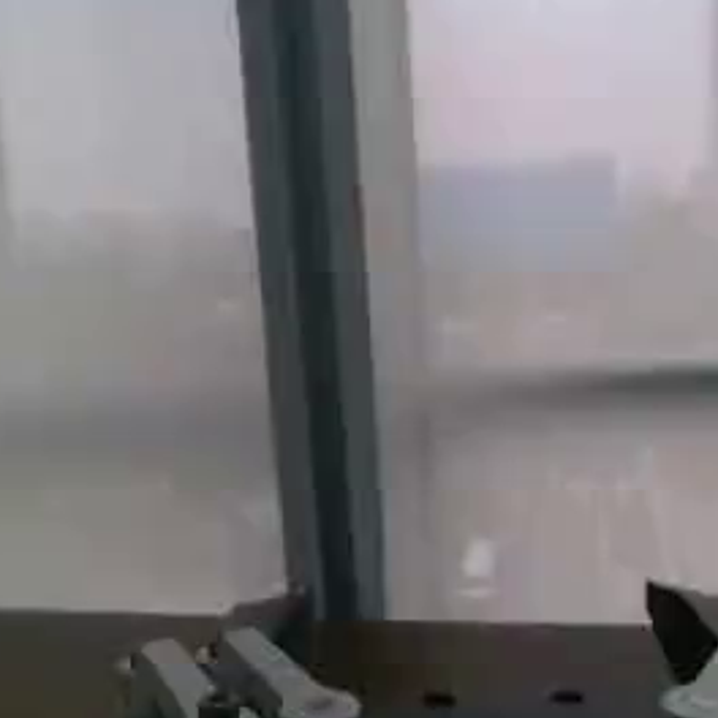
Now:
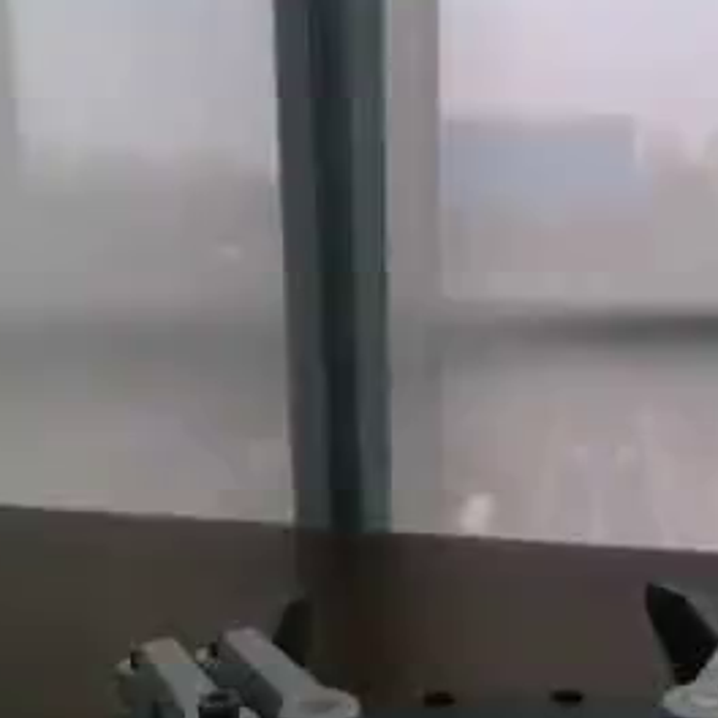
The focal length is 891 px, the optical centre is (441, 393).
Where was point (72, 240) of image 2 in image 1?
[50, 316]
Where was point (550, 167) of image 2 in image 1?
[531, 215]
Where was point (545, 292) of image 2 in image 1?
[533, 341]
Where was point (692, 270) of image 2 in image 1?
[682, 311]
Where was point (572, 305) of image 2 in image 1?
[562, 353]
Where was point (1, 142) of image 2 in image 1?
out of view
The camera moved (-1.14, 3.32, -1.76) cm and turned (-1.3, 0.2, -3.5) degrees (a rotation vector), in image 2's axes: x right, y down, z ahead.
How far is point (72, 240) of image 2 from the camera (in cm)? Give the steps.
Match in image 1: (50, 316)
Lens distortion: small
Without the rotation = (50, 316) rotated by (1.3, -0.2, 3.5) degrees = (51, 272)
Shift in y = 272 − 240 = 32 px
Pixels from centre = 272 − 393 = -121 px
Depth = (focal length × move down − pixels from centre × move ahead) / shift = (891 × 3.32 − (-121) × (-1.76)) / 32 = (2958.12 − 212.96) / 32 = 2745.16 / 32 = 85.8 cm
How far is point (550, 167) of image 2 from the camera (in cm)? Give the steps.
Match in image 1: (531, 215)
Lens distortion: small
Without the rotation = (531, 215) rotated by (1.3, -0.2, 3.5) degrees = (540, 200)
Shift in y = 200 − 167 = 33 px
Pixels from centre = 200 − 393 = -193 px
Depth = (focal length × move down − pixels from centre × move ahead) / shift = (891 × 3.32 − (-193) × (-1.76)) / 33 = (2958.12 − 339.68) / 33 = 2618.44 / 33 = 79.3 cm
